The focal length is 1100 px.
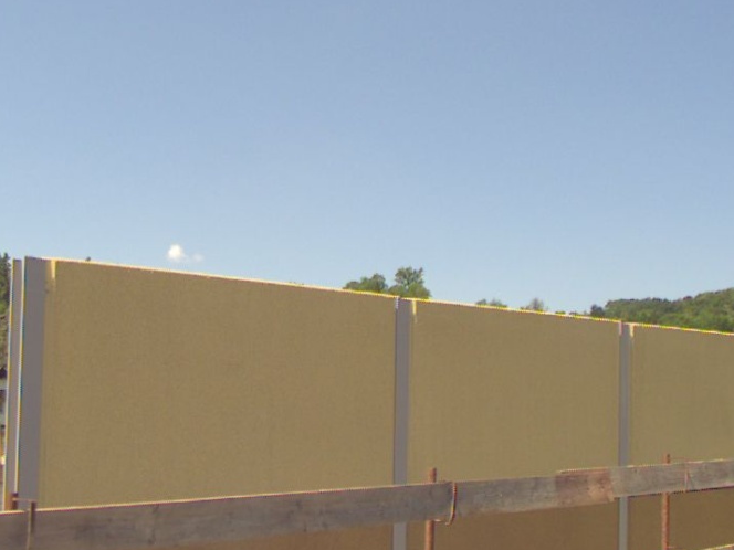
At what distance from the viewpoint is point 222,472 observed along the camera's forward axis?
35.3 feet

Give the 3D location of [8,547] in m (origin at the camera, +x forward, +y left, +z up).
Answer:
(9.13, 3.13, -2.28)

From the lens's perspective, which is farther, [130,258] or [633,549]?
[633,549]

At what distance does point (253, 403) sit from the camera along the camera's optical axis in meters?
11.1

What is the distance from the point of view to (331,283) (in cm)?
1216

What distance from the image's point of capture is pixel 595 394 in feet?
52.2

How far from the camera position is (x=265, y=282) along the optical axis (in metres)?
11.4

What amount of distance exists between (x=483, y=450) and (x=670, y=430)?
4.72 meters

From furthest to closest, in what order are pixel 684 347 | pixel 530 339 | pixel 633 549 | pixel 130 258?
1. pixel 684 347
2. pixel 633 549
3. pixel 530 339
4. pixel 130 258

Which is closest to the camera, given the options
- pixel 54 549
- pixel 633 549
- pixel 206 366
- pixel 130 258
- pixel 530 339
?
pixel 54 549

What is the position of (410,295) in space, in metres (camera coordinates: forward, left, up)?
(13.14, -0.49, -0.25)

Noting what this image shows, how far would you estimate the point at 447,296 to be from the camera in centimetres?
1368

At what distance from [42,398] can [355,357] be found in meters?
4.05

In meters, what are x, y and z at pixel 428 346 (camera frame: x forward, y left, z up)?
(13.29, -0.71, -0.83)

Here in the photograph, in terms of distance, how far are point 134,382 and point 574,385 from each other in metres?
7.44

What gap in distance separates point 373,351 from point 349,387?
564 millimetres

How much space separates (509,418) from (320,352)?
356cm

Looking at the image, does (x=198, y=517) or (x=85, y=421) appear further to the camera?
(x=198, y=517)

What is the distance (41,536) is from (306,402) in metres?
3.47

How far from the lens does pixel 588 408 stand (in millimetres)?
15750

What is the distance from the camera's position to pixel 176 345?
34.3 ft

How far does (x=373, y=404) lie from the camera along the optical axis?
12.5 meters

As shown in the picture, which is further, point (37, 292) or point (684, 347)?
point (684, 347)
